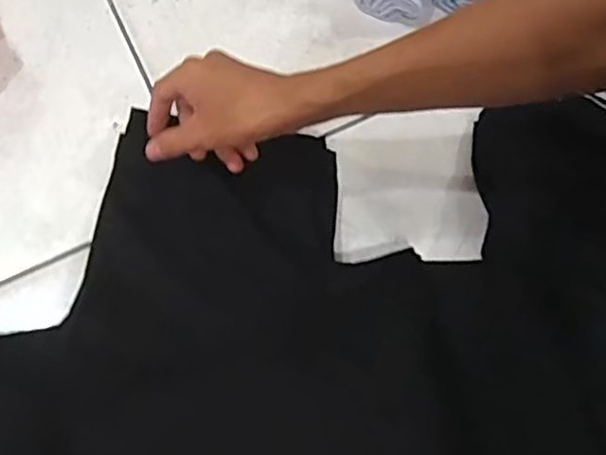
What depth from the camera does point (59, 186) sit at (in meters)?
0.538

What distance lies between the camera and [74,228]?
1.729 feet

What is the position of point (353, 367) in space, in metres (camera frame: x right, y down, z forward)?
(0.037, 0.099, 0.504)

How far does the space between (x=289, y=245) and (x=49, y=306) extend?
18.9 centimetres

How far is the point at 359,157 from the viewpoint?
56.2cm

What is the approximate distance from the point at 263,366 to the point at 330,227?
4.76 inches

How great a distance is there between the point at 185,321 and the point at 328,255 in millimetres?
123

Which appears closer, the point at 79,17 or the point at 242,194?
the point at 242,194

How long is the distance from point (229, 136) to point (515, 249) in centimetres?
24.8

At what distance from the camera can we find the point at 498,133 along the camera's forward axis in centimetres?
55.7

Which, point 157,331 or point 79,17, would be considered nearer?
point 157,331

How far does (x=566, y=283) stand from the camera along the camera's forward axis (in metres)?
0.516

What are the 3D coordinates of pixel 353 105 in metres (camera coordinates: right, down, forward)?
(0.035, -0.085, 0.436)

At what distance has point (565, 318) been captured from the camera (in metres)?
0.507

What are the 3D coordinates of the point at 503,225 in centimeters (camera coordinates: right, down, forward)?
(16.3, -0.5, 53.8)

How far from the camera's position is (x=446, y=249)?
1.768 ft

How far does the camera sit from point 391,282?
52.7 centimetres

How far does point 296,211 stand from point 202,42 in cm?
19.1

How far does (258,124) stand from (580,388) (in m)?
0.294

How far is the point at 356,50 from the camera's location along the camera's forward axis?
0.592 metres
